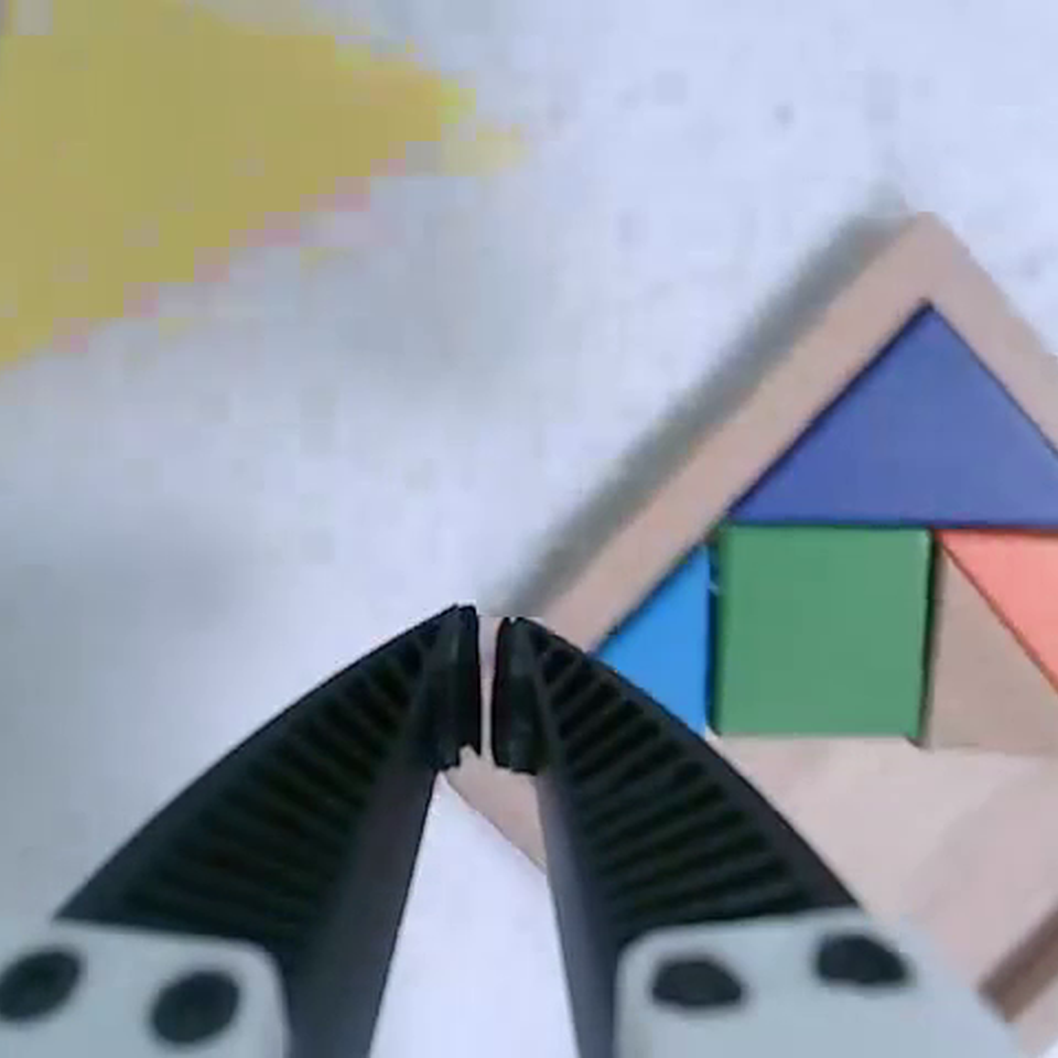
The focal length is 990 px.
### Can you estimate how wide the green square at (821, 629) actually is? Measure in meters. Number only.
0.037

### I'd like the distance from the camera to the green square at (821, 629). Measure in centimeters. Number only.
16.2

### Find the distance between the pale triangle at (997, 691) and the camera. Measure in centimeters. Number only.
16.9

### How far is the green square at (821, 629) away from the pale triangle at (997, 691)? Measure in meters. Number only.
0.035

